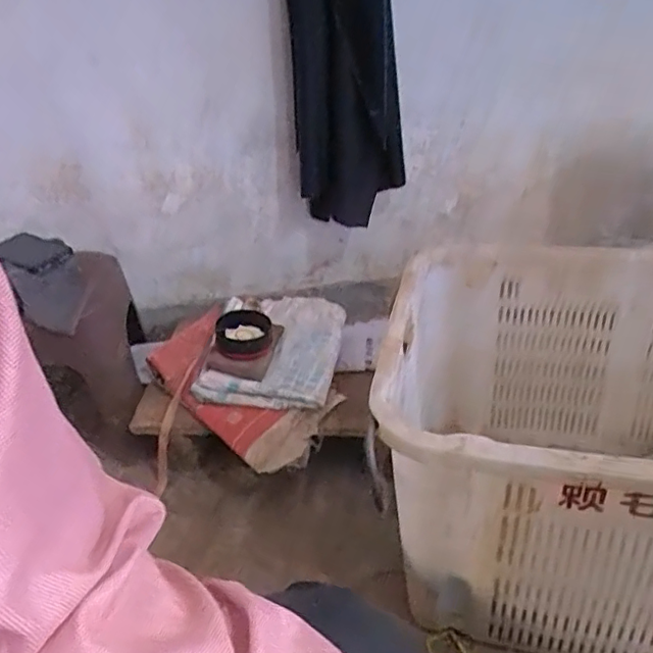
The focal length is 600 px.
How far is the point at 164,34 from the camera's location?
103.2 cm

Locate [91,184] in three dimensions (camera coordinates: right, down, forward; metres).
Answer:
(-0.448, -0.271, 1.146)

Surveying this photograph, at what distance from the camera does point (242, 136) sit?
1115 millimetres

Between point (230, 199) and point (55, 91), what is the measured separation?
35.9 cm

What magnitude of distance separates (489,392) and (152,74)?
83.1 cm

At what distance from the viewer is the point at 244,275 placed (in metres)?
1.272

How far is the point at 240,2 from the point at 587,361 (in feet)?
2.708

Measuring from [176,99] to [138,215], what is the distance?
23.6 cm

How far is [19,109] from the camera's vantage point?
1.075 metres

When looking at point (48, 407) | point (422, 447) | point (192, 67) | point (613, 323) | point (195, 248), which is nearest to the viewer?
point (48, 407)

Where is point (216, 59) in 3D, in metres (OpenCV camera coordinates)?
(-0.190, -0.461, 1.039)

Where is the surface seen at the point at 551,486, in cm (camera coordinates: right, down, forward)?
(21.4, 15.2, 57.2)

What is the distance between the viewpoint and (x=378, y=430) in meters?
0.601

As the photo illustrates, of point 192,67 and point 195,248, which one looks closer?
point 192,67

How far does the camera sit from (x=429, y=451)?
1.828 feet

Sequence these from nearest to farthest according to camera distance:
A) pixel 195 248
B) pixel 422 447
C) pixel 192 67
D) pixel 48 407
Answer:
pixel 48 407 < pixel 422 447 < pixel 192 67 < pixel 195 248

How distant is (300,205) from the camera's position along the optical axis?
3.955 feet

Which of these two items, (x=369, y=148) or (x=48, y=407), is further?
(x=369, y=148)

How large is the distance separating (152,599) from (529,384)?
0.924m

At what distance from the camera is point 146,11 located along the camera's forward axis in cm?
101.3

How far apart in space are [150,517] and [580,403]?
37.24 inches

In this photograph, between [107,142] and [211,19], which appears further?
[107,142]

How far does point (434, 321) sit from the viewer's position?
1.053 meters
